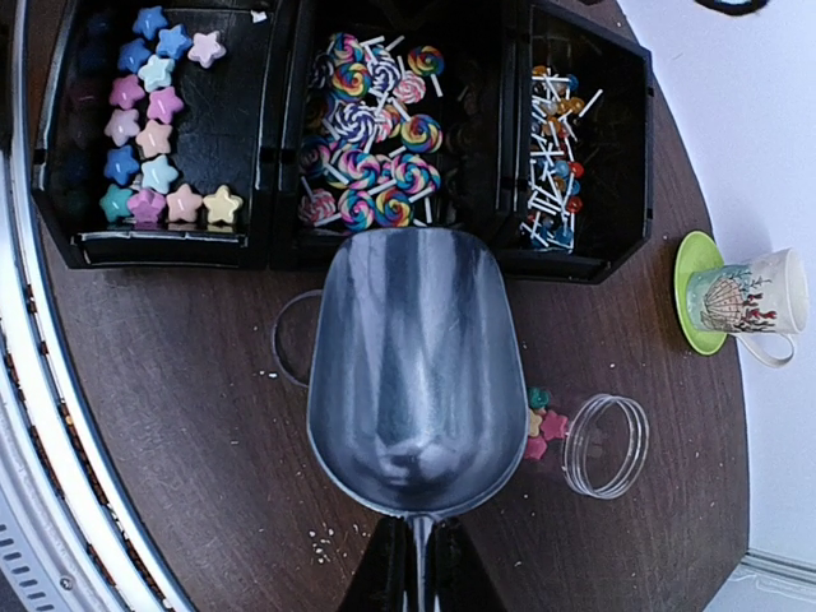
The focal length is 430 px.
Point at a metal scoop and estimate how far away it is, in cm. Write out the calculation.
Location: (417, 400)
Edges: (309, 420), (527, 420)
Size in pixels = 527 - 309 = 218 px
Real size ≈ 5.8 cm
Distance = focal length * real size / size in pixels = 430 * 5.8 / 218 = 11.4 cm
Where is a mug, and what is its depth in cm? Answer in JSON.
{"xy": [757, 296], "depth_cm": 35.1}
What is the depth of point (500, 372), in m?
0.121
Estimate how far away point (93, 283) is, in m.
0.224
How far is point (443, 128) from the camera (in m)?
0.268
